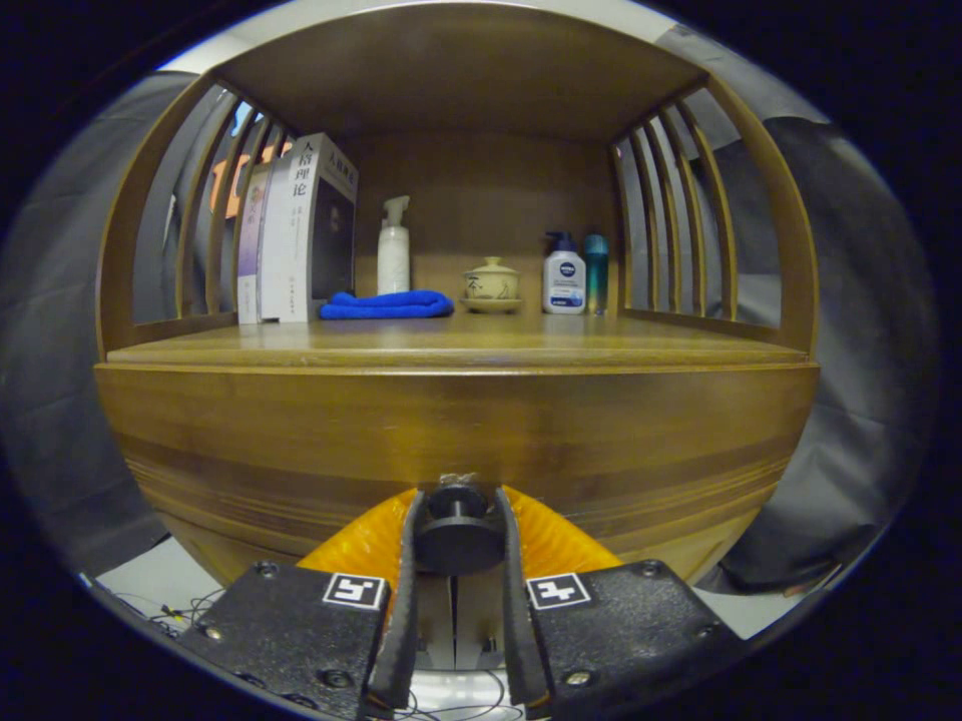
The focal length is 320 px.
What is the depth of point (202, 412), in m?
0.131
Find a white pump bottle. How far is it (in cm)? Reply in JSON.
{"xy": [392, 241], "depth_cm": 44.9}
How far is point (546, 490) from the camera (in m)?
0.145
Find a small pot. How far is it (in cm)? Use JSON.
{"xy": [490, 281], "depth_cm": 45.3}
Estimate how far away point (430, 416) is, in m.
0.135
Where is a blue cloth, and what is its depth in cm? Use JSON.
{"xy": [414, 303], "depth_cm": 38.6}
